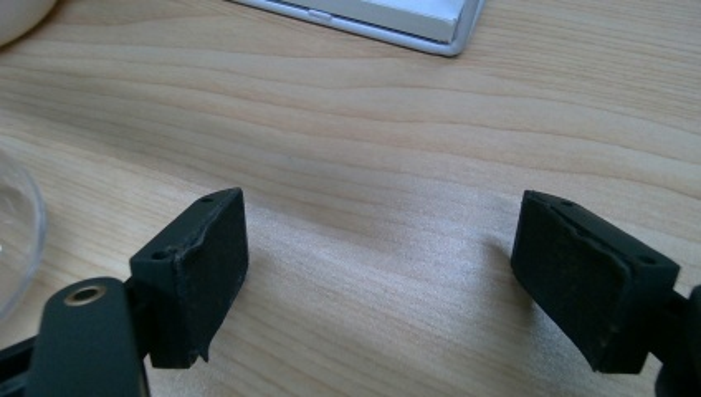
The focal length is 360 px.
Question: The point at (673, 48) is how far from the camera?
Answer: 5.6 inches

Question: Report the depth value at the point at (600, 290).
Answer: 2.5 inches

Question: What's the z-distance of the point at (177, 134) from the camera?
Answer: 5.0 inches

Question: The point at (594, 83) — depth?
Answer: 5.3 inches

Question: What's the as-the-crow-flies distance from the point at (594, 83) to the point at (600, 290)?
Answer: 4.1 inches

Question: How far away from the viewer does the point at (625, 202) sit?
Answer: 4.4 inches

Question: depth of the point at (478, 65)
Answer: 5.5 inches

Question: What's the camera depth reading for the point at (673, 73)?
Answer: 5.4 inches

